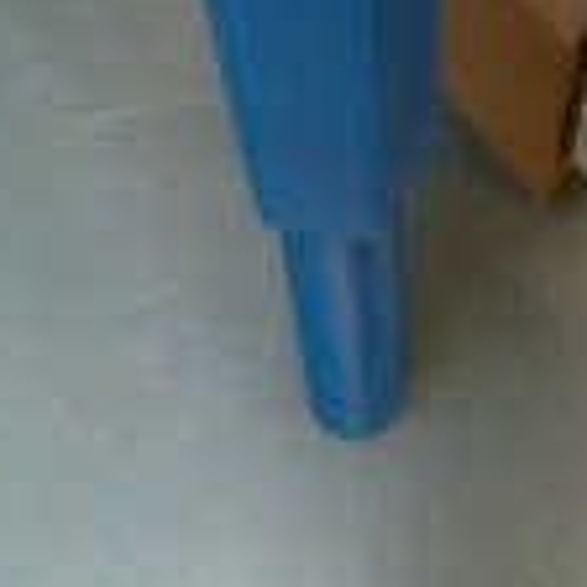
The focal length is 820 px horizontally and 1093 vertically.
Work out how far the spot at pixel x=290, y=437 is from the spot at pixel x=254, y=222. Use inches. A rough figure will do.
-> 1 inch.
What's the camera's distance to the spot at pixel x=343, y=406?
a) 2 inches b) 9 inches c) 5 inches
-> c) 5 inches
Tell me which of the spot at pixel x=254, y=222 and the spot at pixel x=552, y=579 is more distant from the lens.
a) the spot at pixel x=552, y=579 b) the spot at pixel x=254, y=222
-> b) the spot at pixel x=254, y=222
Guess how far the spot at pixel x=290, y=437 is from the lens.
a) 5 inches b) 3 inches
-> a) 5 inches
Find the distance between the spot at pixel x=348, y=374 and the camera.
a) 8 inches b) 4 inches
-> b) 4 inches
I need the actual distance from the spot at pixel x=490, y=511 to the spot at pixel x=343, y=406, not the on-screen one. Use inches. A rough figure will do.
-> 1 inch.
